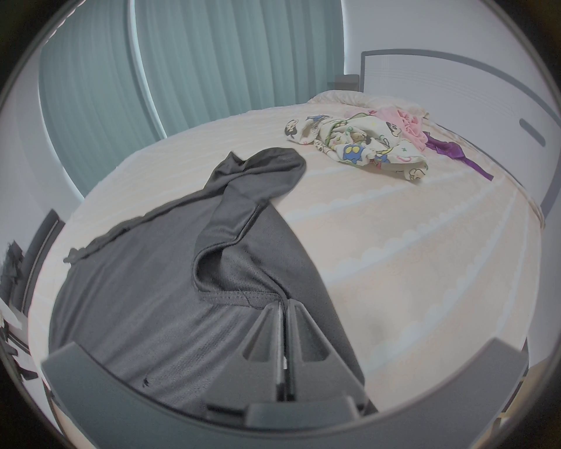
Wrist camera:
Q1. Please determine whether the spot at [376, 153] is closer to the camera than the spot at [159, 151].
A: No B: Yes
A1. B

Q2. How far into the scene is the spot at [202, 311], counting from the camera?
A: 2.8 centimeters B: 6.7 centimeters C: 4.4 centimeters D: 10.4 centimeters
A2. D

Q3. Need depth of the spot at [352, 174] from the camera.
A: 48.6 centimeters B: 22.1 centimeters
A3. B

